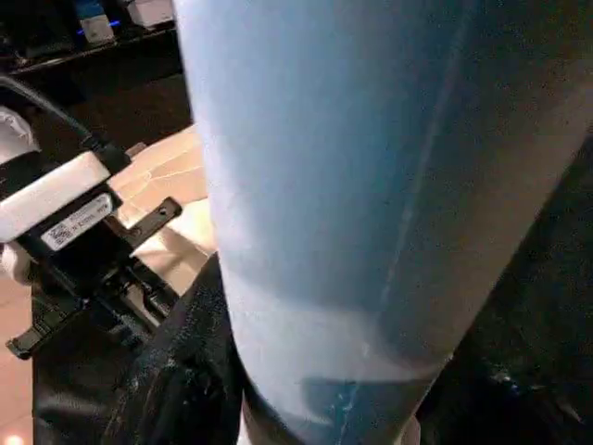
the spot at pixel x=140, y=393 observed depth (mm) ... 64
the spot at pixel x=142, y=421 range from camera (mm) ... 60
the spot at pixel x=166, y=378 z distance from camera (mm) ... 66
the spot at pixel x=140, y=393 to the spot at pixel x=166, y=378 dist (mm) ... 5
